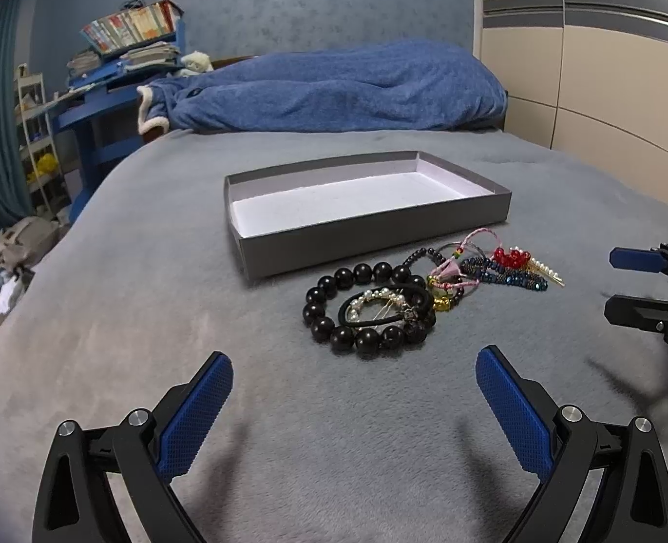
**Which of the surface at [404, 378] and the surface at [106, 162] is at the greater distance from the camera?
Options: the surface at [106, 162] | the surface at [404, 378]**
the surface at [106, 162]

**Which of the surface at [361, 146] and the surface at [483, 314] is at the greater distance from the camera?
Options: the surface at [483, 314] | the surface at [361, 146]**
the surface at [361, 146]

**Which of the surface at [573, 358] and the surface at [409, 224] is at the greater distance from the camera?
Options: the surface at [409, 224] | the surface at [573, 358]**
the surface at [409, 224]

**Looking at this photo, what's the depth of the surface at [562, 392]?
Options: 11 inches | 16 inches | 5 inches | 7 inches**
5 inches

